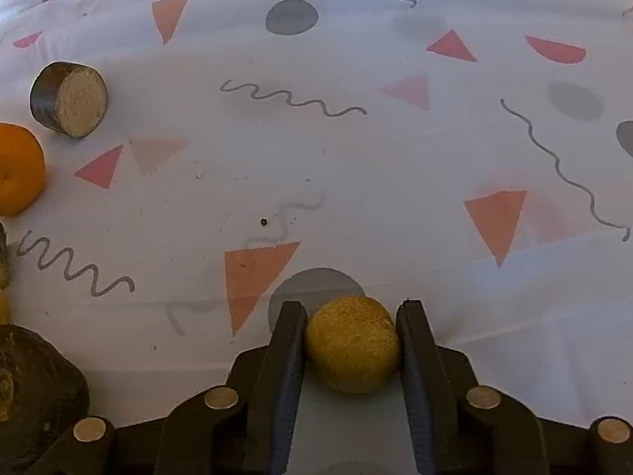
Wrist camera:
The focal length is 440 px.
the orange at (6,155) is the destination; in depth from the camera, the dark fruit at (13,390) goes farther
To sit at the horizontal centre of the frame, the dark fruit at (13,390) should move right.
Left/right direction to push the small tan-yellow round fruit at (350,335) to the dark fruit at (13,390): left.
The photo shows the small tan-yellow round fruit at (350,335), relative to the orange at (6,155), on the right.
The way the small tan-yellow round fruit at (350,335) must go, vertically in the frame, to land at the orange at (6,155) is up.
